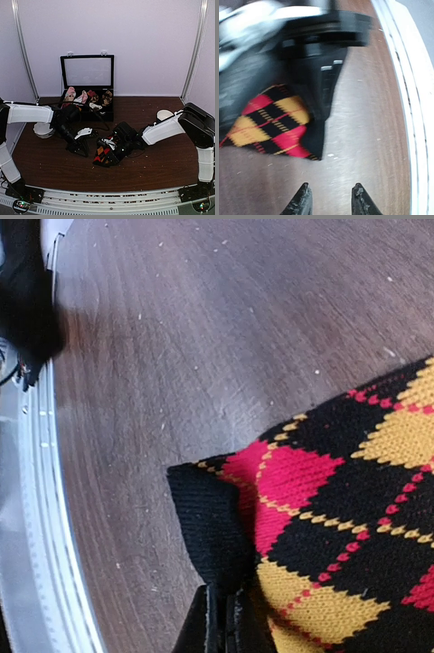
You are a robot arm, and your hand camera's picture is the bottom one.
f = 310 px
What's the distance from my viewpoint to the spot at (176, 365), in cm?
13.1 cm.

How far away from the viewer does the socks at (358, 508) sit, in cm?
Looks like 6.8 cm.

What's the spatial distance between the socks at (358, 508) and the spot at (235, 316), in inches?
Somewhere around 3.2 in.

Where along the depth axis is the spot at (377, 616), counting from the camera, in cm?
That's 6.0 cm.

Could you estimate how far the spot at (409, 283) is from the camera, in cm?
Roughly 6.7 cm from the viewpoint.

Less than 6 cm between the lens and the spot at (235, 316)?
no

